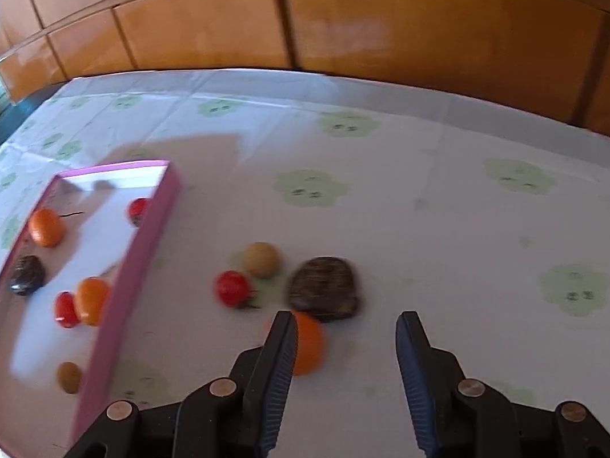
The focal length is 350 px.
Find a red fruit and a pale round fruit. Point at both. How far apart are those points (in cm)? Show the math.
Red fruit: at (232, 289), depth: about 22.8 cm
Pale round fruit: at (260, 260), depth: about 24.3 cm
Offset across the image: about 2.5 cm
Depth offset = 24.3 - 22.8 = 1.5 cm
Distance = sqrt(offset across the image^2 + depth offset^2) = sqrt(2.5^2 + 1.5^2) = 2.9 cm
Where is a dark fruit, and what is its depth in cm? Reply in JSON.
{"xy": [324, 289], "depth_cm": 22.1}
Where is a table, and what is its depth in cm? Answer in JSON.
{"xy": [525, 257], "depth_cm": 24.6}
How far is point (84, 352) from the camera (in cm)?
21.0
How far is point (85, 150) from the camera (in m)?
0.39
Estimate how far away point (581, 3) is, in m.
0.24
